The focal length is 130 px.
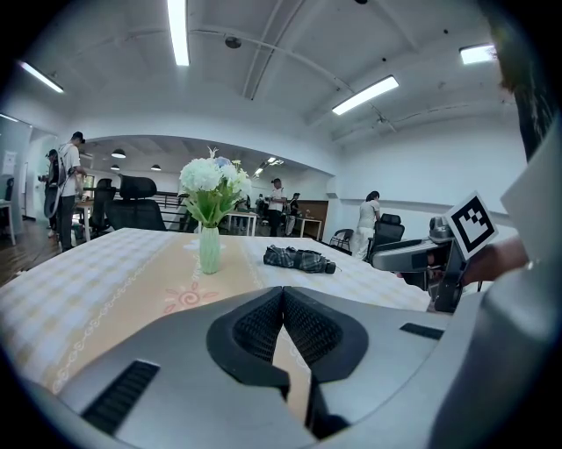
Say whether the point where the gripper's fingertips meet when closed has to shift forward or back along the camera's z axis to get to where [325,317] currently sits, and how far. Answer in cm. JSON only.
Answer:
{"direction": "back", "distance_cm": 3.9}

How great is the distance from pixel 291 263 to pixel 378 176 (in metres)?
3.499

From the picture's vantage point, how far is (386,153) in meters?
2.487

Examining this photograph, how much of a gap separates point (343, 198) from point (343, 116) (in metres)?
2.209

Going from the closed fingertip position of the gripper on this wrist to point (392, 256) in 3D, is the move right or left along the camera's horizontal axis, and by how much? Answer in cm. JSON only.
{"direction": "right", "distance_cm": 14.2}

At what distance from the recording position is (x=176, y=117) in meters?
1.874

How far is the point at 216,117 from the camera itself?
2242mm

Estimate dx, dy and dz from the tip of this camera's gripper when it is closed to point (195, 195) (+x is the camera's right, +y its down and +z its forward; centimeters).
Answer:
(-21.7, -12.0, 17.4)

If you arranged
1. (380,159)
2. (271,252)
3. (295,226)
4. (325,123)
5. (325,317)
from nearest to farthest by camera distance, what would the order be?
(325,317) < (271,252) < (380,159) < (325,123) < (295,226)

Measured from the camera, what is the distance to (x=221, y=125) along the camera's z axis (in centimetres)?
232.9

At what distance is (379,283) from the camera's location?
0.381 metres

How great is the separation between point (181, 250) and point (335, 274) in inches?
22.96

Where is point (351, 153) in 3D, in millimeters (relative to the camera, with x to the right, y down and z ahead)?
(2034, -2027, 3377)

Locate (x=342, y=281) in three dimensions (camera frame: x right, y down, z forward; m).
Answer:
(0.194, 0.192, 0.389)

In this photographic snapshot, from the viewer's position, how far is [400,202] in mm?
2313

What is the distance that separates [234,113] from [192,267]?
11.135 feet

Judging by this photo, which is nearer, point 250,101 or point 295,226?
point 250,101

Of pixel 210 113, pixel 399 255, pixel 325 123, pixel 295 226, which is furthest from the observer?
pixel 295 226

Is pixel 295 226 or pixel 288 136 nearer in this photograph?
pixel 288 136

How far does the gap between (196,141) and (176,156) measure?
3697 millimetres

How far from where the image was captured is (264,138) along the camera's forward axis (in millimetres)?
2758

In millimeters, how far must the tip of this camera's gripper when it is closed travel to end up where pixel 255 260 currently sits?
392

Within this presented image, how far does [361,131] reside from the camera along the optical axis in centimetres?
280.1

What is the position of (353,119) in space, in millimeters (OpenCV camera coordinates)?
(1760, -2559, 2558)

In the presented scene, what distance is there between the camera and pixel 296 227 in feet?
16.860

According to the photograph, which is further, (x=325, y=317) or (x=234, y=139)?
(x=234, y=139)

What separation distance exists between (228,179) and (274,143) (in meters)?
3.137
